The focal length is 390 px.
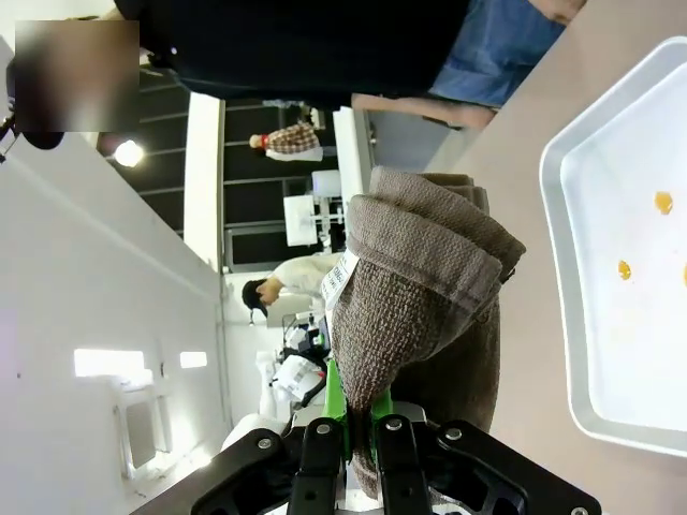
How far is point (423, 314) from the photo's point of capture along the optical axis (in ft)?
0.38

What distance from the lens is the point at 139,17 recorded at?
0.47 meters

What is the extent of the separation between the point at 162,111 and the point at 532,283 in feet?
19.81

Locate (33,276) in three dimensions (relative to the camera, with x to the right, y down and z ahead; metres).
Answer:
(-1.683, 0.057, 1.654)

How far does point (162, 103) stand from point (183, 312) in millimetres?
3358

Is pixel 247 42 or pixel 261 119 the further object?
pixel 261 119

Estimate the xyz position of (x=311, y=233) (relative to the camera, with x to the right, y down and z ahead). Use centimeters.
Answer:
(-39.4, -40.1, 483.3)

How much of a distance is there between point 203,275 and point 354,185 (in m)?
3.54

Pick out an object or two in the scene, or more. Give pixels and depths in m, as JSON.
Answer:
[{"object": "brown cloth", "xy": [420, 279], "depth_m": 0.115}]

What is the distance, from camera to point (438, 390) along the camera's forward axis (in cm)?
13.8

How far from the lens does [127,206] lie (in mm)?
2932

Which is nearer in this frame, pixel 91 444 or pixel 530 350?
pixel 530 350

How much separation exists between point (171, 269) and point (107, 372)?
67.90 inches

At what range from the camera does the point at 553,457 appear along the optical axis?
468mm

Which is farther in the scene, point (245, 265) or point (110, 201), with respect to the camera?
point (245, 265)

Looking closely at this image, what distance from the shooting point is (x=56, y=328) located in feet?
5.95

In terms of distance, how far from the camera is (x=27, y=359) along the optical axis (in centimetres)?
149.5

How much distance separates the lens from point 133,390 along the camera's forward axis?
103.26 inches
